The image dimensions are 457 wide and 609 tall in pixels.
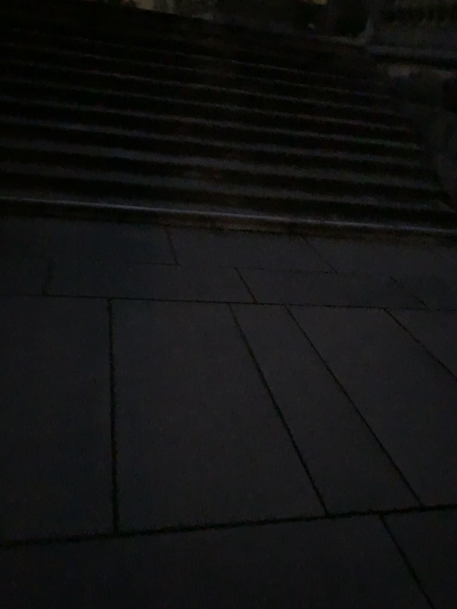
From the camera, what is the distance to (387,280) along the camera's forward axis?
4172mm

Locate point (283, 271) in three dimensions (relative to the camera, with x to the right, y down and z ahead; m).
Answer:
(0.44, -0.21, 4.02)

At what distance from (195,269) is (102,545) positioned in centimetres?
241

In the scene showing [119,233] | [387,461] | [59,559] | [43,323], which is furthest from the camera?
[119,233]

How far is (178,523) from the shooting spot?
1683mm

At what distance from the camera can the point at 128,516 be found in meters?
1.68

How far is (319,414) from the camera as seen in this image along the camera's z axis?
2369mm

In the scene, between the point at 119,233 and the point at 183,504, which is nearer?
the point at 183,504

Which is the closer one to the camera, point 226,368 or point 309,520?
point 309,520

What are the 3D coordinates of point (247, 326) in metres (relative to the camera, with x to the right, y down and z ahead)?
(0.12, 0.17, 3.06)

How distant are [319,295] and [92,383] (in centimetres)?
193

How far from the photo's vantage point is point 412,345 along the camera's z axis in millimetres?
3162

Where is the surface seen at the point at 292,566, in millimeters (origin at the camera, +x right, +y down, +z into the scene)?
(208, 857, 1606)

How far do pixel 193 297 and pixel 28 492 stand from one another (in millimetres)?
1791

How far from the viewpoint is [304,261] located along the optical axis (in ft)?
14.1

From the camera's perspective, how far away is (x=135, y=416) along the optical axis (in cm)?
215

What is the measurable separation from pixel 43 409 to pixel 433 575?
5.18 feet

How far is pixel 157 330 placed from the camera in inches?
111

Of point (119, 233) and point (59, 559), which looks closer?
point (59, 559)

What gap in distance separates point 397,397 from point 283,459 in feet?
2.83

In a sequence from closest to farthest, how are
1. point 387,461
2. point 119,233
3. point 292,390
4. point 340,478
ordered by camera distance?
point 340,478 → point 387,461 → point 292,390 → point 119,233

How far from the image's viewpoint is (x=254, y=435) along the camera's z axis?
2.16 m

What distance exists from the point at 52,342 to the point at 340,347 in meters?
1.63
